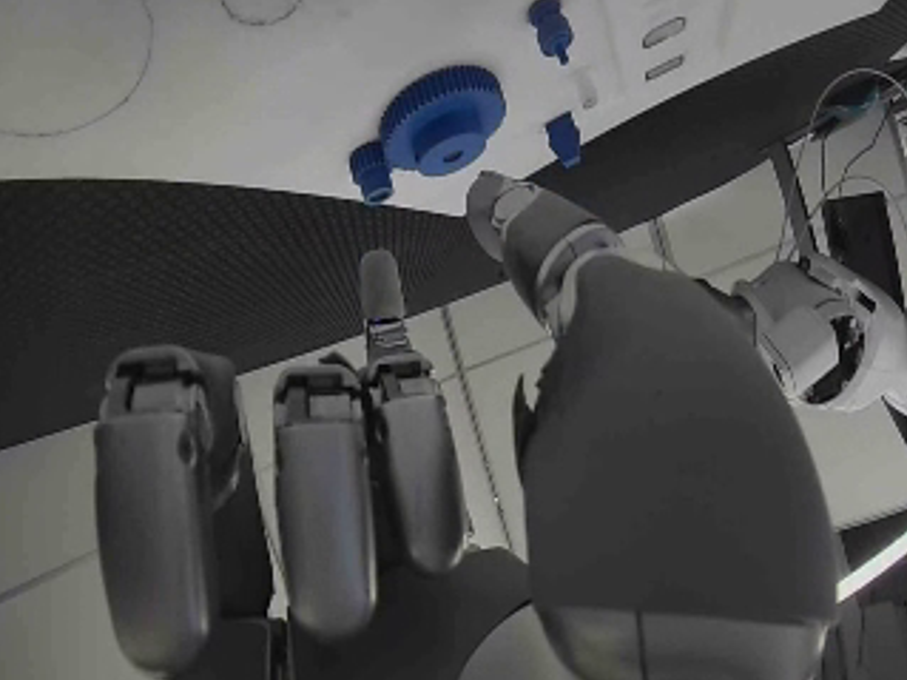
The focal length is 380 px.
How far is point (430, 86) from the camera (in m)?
0.148
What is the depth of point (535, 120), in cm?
22.6
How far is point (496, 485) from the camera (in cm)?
157.4
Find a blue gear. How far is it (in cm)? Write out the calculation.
Position in the image: (439, 120)
Edge pixels: (385, 151), (502, 92)
Size in pixels = sqrt((502 - 385)^2 + (151 - 92)^2) = 131 px
Actual size ≈ 5.8 cm
Distance = focal length * actual size / size in pixels = 380 * 5.8 / 131 = 16.8 cm
